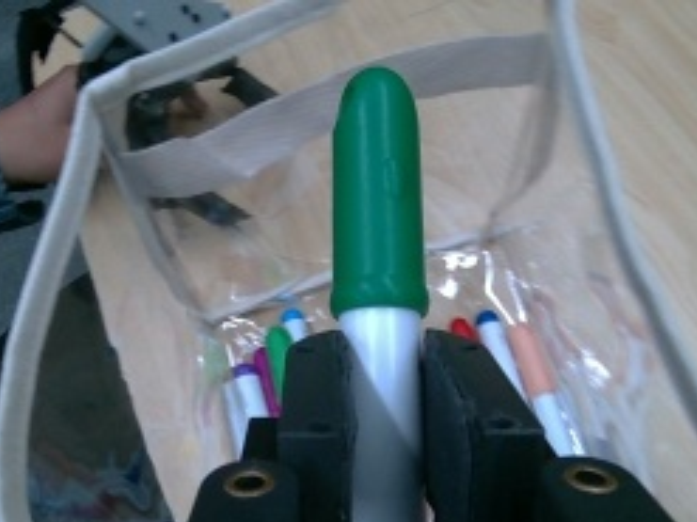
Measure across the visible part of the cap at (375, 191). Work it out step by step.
True span ~ 1.6 cm
Edge pixels: (333, 193), (417, 191)
Span in the image = sqrt((417 - 333)**2 + (193 - 191)**2) = 84 px
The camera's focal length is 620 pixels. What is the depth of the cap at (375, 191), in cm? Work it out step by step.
Depth = focal length * true span / span in the image = 620 * 1.6 / 84 = 11.8 cm
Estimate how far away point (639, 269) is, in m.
0.163
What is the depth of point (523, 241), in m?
0.396
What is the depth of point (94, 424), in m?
0.433
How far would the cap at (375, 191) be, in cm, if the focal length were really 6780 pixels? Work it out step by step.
Depth = focal length * true span / span in the image = 6780 * 1.6 / 84 = 129.1 cm
